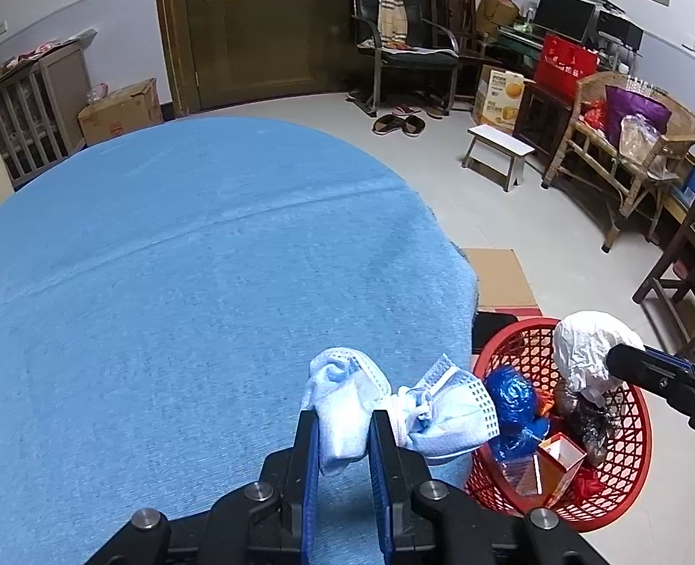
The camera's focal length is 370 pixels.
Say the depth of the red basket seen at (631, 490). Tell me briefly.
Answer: Close to 24.4 centimetres.
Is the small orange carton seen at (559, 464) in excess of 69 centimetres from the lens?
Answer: No.
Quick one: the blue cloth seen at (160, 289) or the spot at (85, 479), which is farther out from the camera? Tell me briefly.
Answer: The blue cloth seen at (160, 289).
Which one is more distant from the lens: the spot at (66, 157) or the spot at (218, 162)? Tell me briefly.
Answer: Probably the spot at (66, 157).
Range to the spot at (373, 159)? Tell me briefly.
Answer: Estimated at 50.2 centimetres.
